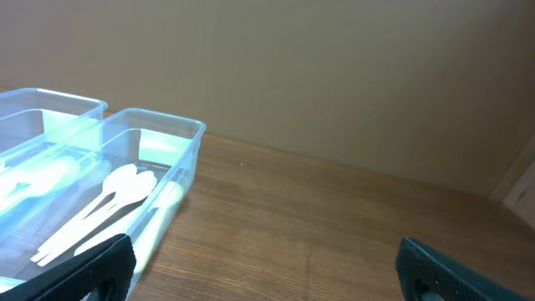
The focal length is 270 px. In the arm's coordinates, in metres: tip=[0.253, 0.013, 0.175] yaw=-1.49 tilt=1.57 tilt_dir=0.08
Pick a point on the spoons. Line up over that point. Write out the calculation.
Spoons: at (122, 178)
Going straight down, the gripper lands: below the picture
Gap right in the picture ≈ -0.179 m
Gap up in the picture ≈ 0.266 m
Picture right, in the arm's axes = (cos(yaw), sin(yaw)) = (cos(-1.49), sin(-1.49)) = (0.081, -0.997)
Picture up, in the arm's axes = (-sin(yaw), cos(yaw)) = (0.997, 0.081)
Move = gap right × picture right + gap up × picture up = -0.179 × (0.081, -0.997) + 0.266 × (0.997, 0.081) = (0.251, 0.200) m
Target = tip + move = (0.253, 0.013) + (0.251, 0.200) = (0.504, 0.213) m
Length of the move = √(0.251² + 0.200²) = 0.321 m
Already lined up (within 0.02 m)? 0.321 ≥ 0.02, so no
